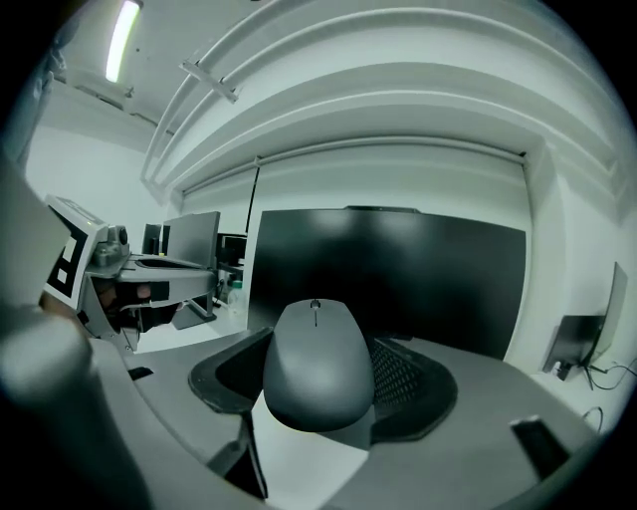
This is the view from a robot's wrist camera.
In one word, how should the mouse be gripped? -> Gently
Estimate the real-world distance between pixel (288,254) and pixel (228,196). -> approx. 124.4 cm
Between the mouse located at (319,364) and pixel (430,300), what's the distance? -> approx. 20.5 cm
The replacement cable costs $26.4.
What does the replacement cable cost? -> $26.4
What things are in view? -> Mouse, monitors, gripper, desk, ceiling light, pipes, cables.
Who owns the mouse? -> Can't tell from the photo.
